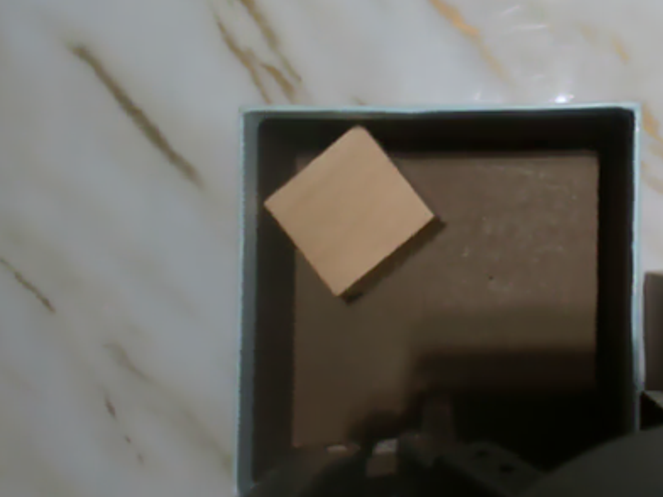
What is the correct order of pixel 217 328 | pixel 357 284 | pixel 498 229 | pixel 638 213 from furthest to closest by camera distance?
pixel 217 328, pixel 498 229, pixel 357 284, pixel 638 213

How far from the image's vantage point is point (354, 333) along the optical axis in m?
0.351

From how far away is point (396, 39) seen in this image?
35.0cm

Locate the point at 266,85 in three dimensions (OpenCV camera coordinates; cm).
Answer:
(-3.0, -7.6, 36.2)

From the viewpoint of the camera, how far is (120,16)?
1.232 feet

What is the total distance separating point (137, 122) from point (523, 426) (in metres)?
0.228

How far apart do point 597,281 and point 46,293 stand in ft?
0.847

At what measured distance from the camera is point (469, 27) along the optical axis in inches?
13.49

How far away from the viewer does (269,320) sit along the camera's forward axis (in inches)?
12.49

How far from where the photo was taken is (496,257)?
0.337 metres

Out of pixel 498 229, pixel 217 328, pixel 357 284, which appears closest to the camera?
pixel 357 284

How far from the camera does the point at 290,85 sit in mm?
360

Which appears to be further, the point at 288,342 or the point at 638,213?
the point at 288,342

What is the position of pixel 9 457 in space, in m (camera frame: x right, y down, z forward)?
(-0.153, 0.100, 0.389)

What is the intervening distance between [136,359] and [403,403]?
5.07 inches

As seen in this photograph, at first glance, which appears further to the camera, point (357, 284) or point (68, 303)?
point (68, 303)

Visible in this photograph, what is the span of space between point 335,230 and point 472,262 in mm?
74

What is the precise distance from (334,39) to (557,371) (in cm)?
18.2

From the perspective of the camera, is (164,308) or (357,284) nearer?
(357,284)

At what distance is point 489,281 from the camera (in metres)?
0.338

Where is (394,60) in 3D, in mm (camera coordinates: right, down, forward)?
(29, -86, 350)

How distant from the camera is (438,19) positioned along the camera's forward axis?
0.345m

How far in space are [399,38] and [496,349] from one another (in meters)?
0.148
